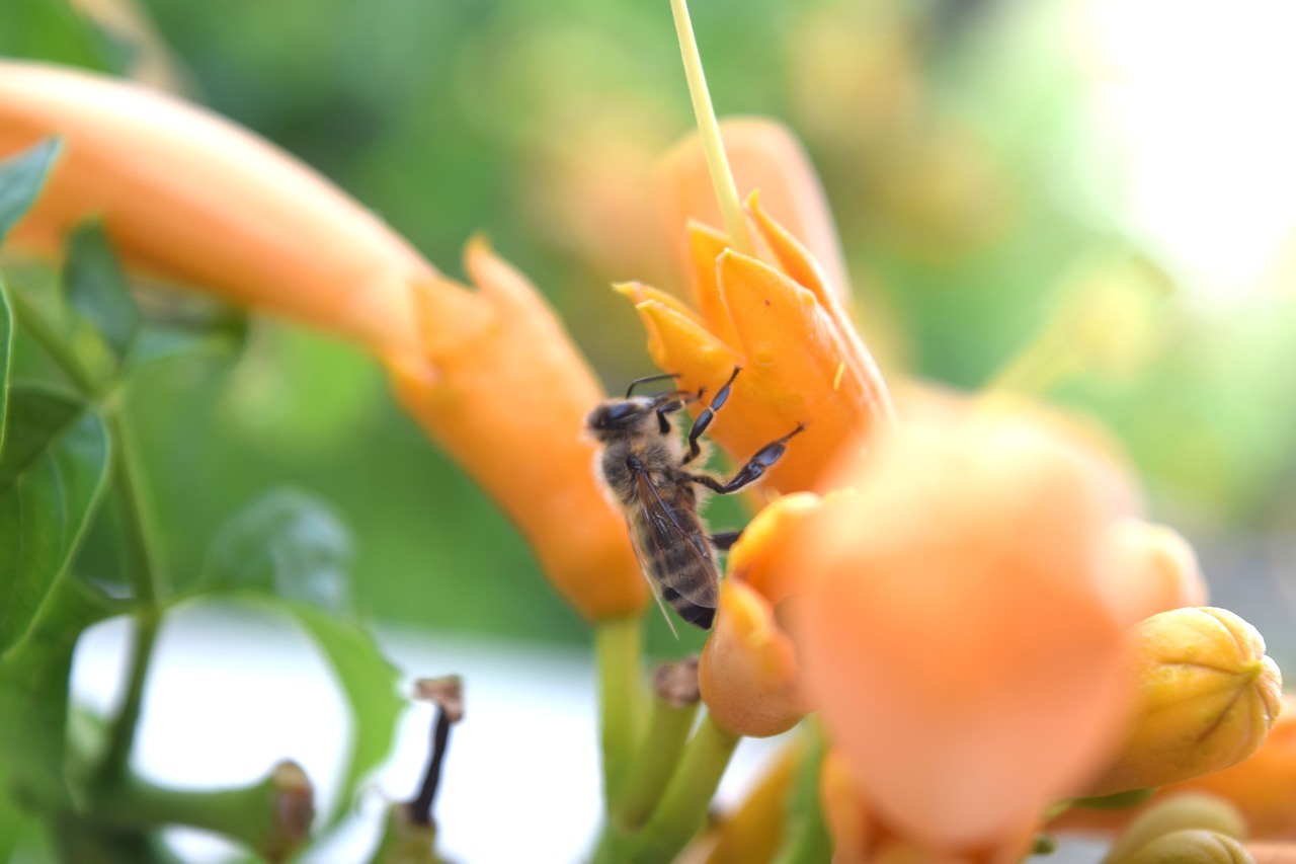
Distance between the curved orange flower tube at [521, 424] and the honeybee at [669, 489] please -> 1.0 centimetres
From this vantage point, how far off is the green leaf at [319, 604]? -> 11.2 centimetres
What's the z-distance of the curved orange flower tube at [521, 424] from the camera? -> 10.3 centimetres
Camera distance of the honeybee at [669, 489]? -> 10.7 centimetres
